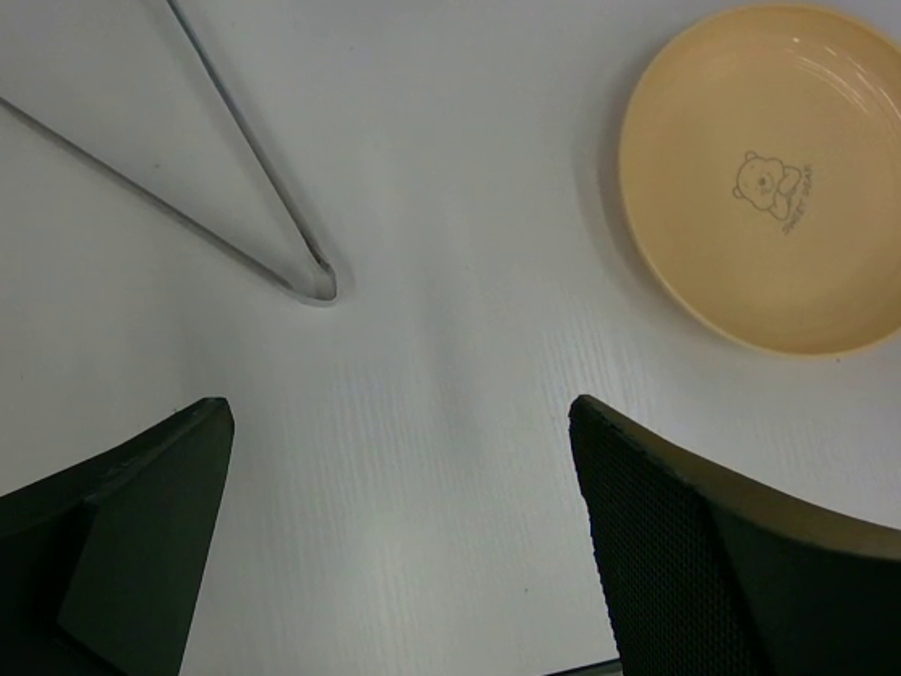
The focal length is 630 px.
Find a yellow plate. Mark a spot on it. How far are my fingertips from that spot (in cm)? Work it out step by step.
Where the fingertips would meet: at (395, 412), depth ≈ 14.9 cm
Yellow plate: at (762, 131), depth ≈ 36.1 cm
Forward = object depth − fingertip depth = 36.1 − 14.9 = 21.2 cm
Right of the fingertips ≈ 21.3 cm
Down from the fingertips ≈ -13.4 cm
Distance = √(forward² + right² + down²) = √(21.2² + 21.3² + (-13.4)²) = 32.9 cm
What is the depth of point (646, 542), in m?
0.104
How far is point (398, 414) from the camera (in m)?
0.333
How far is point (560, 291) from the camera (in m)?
0.347
